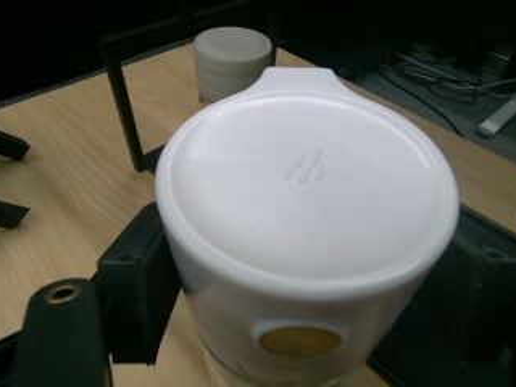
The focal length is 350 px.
Operator: Determine the physical width of the white lid near (307, 195). In centimeters, please. Round it.
Robot: 6 centimetres
Operator: depth from camera for the white lid near (307, 195)
In centimeters, please. Round it.
Robot: 7 centimetres
